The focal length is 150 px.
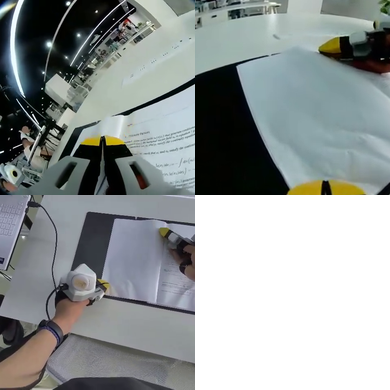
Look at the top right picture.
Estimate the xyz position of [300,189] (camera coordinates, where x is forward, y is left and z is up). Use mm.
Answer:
(84, -3, -59)

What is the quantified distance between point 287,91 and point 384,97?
0.483 feet

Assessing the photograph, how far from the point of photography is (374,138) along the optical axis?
145mm

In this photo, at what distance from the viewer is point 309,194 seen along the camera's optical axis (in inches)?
3.08

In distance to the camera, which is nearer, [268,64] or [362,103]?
[362,103]

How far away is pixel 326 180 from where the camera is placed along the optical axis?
11.4cm

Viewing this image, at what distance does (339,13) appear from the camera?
289.2 centimetres

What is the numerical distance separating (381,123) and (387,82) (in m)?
0.115

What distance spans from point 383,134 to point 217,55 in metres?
0.384

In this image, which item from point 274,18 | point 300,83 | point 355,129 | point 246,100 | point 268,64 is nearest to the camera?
point 355,129

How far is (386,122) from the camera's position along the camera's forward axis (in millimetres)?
161

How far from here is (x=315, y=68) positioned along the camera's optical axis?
266 millimetres

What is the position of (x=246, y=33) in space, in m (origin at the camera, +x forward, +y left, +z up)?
(0.494, 0.174, 0.228)

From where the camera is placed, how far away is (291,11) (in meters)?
2.495

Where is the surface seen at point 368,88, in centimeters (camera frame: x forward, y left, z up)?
(21.7, -11.8, 1.6)

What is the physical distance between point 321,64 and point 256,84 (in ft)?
0.406

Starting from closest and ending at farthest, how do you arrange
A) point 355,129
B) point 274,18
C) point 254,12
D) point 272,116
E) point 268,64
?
point 355,129 → point 272,116 → point 268,64 → point 274,18 → point 254,12

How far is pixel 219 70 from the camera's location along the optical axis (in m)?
0.275

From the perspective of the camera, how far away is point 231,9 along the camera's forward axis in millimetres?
1844

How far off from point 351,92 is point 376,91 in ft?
0.141

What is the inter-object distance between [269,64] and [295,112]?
0.446 feet

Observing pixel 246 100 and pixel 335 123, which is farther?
pixel 246 100

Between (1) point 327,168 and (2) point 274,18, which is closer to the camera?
(1) point 327,168
